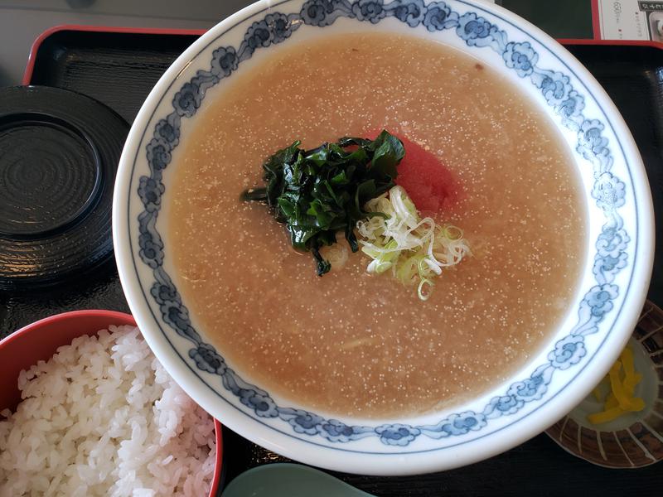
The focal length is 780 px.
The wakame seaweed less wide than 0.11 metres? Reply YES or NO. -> YES
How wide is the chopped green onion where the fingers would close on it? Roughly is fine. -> approximately 0.04 metres
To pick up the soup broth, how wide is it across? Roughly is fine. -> approximately 0.17 metres
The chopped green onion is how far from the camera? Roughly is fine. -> approximately 0.31 metres
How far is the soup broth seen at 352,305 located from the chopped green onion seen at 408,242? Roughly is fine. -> approximately 0.03 metres
